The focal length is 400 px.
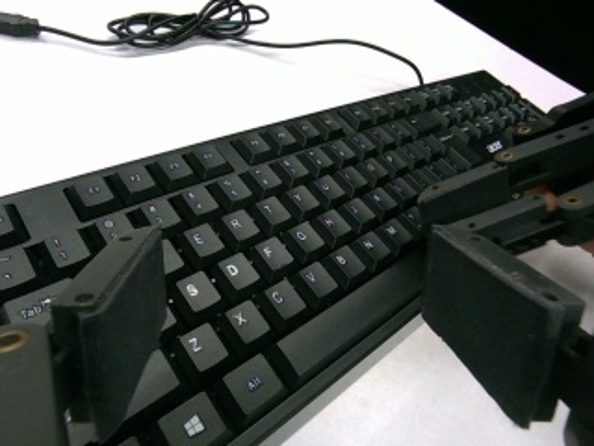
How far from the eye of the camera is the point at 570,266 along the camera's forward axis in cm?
27.1

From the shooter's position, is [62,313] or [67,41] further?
[67,41]

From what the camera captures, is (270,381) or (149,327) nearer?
(149,327)

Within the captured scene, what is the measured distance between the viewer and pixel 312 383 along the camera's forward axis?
0.148 m

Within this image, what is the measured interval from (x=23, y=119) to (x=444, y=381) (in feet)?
0.805

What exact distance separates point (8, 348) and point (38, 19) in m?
0.290

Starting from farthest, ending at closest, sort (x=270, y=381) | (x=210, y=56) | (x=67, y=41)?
(x=210, y=56), (x=67, y=41), (x=270, y=381)

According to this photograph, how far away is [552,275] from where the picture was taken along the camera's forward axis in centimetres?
26.0

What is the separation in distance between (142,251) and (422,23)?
0.506 m

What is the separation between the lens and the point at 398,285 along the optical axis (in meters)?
0.187

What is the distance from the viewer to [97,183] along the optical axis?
163mm

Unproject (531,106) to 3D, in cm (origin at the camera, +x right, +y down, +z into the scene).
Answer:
(20.7, -10.3, 37.4)

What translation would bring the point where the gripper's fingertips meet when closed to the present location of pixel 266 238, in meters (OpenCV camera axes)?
(-0.014, 0.000, 0.068)

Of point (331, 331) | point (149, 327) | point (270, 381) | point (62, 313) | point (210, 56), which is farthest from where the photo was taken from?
point (210, 56)

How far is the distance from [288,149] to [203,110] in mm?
72

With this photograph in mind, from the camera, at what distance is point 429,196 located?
7.54 inches

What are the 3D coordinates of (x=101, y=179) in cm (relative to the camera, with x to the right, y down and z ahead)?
(-8.3, -1.9, 16.5)

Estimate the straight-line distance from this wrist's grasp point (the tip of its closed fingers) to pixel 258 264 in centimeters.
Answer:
5.9

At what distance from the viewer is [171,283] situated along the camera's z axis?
15.2cm

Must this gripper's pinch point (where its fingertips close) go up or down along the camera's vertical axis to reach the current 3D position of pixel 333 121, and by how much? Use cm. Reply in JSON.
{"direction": "up", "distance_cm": 7.0}

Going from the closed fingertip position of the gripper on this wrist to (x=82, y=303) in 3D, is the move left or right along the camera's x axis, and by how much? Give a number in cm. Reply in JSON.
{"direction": "left", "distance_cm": 3.6}

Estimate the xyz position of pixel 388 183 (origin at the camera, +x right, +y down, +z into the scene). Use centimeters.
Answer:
(5.1, -2.2, 23.0)

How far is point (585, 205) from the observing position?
0.157m

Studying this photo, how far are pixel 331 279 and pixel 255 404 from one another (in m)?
0.062

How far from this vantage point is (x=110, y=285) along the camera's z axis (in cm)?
7.1

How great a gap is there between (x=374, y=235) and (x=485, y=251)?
0.380 feet

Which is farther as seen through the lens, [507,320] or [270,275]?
[270,275]
